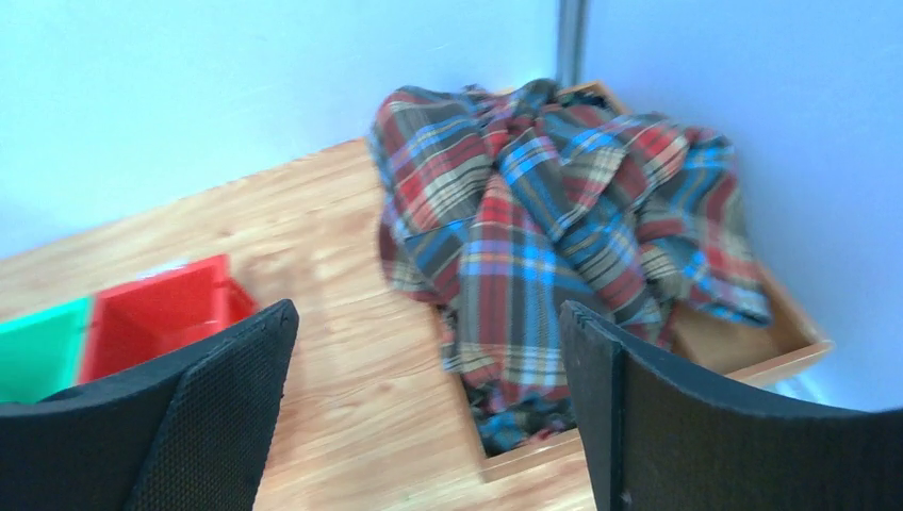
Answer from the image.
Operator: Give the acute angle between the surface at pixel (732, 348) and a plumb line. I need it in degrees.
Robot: 77
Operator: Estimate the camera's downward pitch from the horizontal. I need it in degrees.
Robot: 55
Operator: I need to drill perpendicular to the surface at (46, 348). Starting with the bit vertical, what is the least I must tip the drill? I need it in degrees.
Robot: 90
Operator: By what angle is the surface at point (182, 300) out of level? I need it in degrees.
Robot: 87
